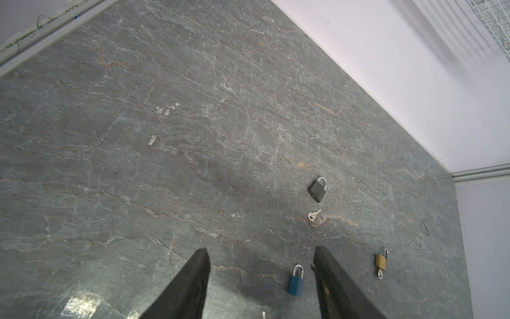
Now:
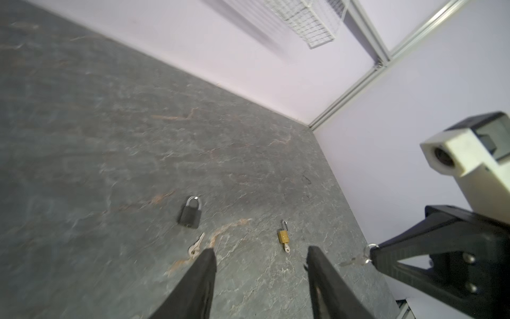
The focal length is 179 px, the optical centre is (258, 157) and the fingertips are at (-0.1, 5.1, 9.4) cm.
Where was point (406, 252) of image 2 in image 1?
out of view
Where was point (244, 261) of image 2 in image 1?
[341, 253]
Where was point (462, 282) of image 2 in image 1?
out of view
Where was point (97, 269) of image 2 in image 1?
[262, 187]
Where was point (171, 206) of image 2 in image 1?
[307, 175]
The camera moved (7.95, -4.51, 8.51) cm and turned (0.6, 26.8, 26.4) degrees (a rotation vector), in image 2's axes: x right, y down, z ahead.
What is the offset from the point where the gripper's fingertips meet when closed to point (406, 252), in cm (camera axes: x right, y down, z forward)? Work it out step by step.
In image 1: out of view, so can't triangulate
Depth ≈ 15.5 cm
Right of the camera ≈ 12.9 cm
Down from the camera ≈ 7.7 cm
Offset = (right, down, depth) - fingertips = (12.9, 7.7, 15.5) - (-0.1, 5.1, 9.4) = (13.0, 2.6, 6.1) cm
If I closed now, would that point be between the fingertips? no
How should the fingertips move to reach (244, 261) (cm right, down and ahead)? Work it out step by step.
In image 1: (341, 253)
Lens distortion: small
Corrected for the turn = (341, 253) rotated by (-0.6, -26.8, -26.4) degrees = (284, 219)
Disparity in y = 219 - 261 = -42 px
Pixels from centre = 219 - 157 = 62 px
Depth = (focal length · move down - pixels from centre · move ahead) / disparity = (179 · (-4.51) - 62 · 8.51) / (-42) = (-807.29 - 527.62) / (-42) = -1334.91 / (-42) = 31.8 cm
Right of the camera ≈ -2.4 cm
Down from the camera ≈ 17.3 cm
Offset = (right, down, depth) - fingertips = (-2.4, 17.3, 31.8) - (-0.1, 5.1, 9.4) = (-2.3, 12.2, 22.4) cm
If I closed now, would that point be between the fingertips? no
